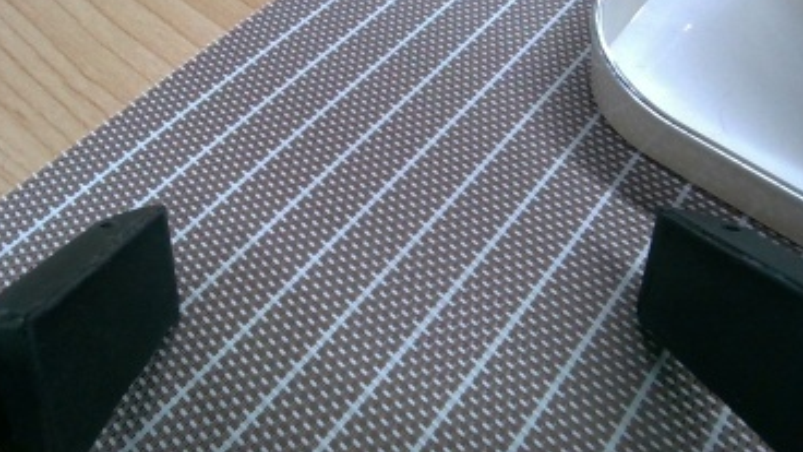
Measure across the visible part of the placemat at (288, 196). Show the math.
Physical span ≈ 15.9 cm
Edge pixels: (5, 196), (710, 196)
Span in pixels = 710 − 5 = 705 px
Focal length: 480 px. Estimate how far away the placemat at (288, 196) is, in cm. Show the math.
Depth = focal length × physical span ÷ span in pixels = 480 × 15.9 ÷ 705 = 10.8 cm
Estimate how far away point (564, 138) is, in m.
0.113
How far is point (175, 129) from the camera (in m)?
0.115
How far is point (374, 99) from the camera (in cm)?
11.8
